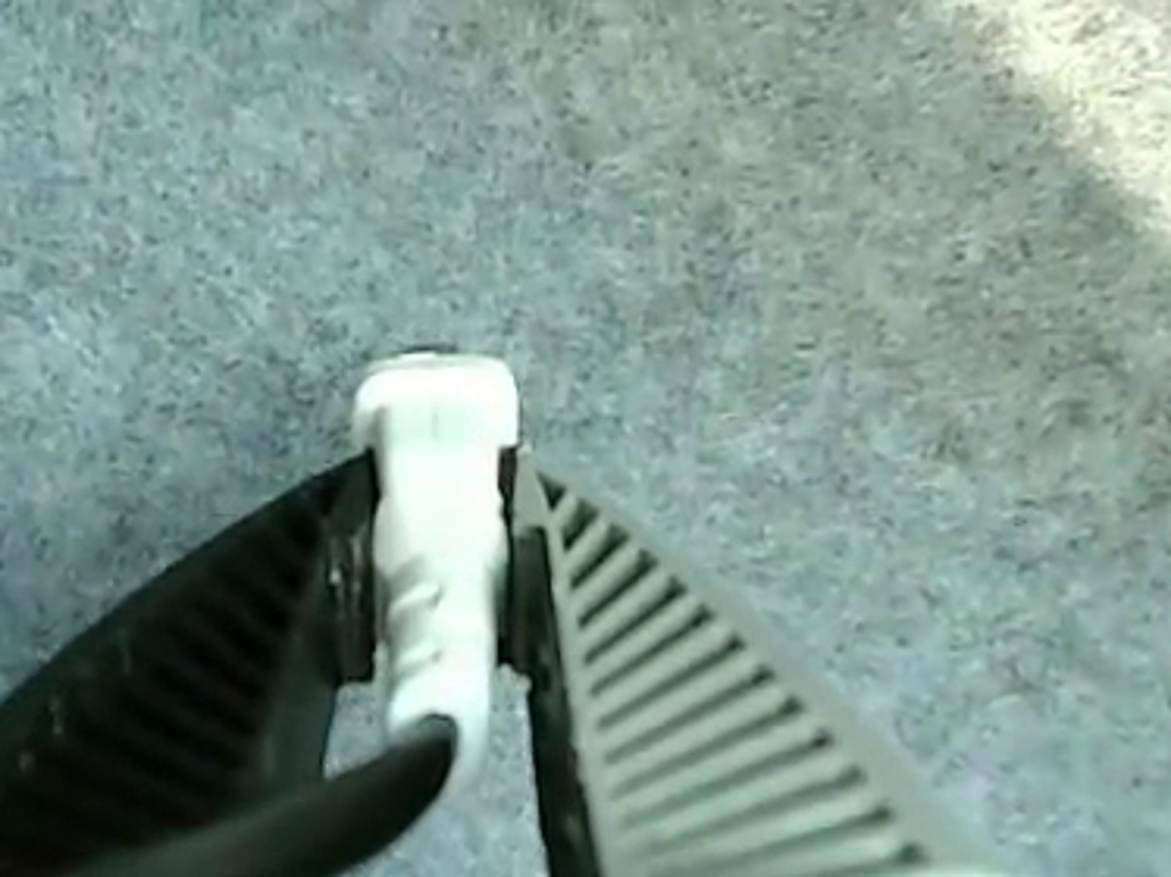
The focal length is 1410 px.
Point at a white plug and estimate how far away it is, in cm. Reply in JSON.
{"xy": [433, 443], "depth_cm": 13.0}
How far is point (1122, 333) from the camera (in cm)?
16.2
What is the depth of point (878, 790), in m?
0.088
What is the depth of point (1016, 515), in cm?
16.5
